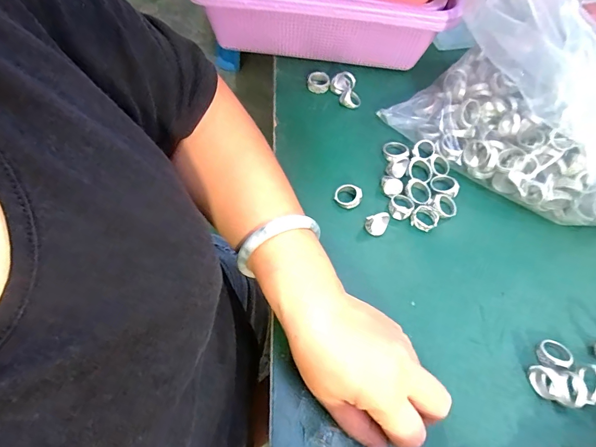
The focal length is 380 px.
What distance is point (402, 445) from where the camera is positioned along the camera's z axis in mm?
228

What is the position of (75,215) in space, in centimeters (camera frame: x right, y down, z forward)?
(-9.3, -0.3, 15.4)

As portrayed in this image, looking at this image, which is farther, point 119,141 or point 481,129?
point 481,129

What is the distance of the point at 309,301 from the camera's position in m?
0.244

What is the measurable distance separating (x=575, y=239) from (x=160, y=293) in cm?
38.2

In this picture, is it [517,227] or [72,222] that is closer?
[72,222]

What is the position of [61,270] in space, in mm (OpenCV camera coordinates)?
(-94, 19, 147)

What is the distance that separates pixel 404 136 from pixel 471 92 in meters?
0.079

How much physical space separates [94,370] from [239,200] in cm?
15.1

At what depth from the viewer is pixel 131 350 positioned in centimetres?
16.2

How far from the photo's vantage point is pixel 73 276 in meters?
0.150

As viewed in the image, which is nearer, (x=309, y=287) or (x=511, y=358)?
(x=309, y=287)

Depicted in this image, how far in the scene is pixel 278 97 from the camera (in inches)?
17.10

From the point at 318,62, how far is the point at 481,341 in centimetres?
35.4

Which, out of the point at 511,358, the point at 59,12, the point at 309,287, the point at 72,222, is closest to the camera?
the point at 72,222

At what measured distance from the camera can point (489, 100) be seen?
1.285 ft

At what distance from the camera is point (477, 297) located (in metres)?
0.330

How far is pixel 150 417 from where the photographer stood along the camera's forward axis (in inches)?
6.73

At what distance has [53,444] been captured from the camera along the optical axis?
13.4 centimetres

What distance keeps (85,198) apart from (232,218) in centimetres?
12.6

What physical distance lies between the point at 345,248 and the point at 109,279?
0.222 meters

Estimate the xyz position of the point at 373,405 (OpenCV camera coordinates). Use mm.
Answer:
(44, 107, 223)

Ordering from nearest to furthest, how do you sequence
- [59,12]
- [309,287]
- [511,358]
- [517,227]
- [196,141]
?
1. [59,12]
2. [309,287]
3. [196,141]
4. [511,358]
5. [517,227]
